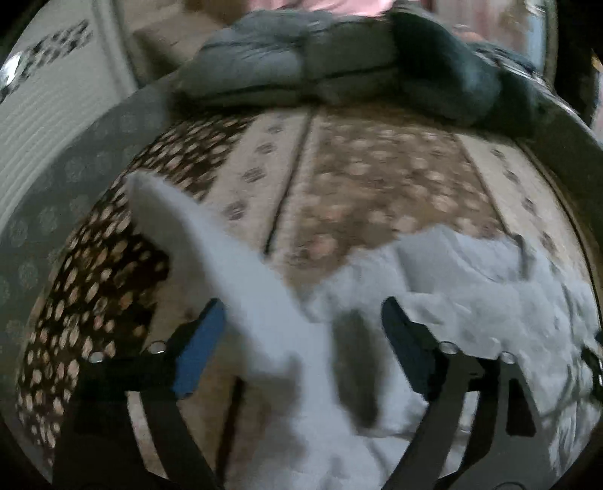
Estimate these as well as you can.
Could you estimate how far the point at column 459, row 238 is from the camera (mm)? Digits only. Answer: 266
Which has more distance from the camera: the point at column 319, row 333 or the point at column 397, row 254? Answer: point at column 397, row 254
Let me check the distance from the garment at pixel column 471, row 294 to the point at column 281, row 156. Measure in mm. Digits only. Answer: 446
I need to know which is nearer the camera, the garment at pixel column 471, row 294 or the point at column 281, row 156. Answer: garment at pixel column 471, row 294
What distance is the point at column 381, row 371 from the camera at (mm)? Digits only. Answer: 183
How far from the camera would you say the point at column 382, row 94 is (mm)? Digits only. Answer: 617
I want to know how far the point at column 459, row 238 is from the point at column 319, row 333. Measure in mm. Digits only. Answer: 224
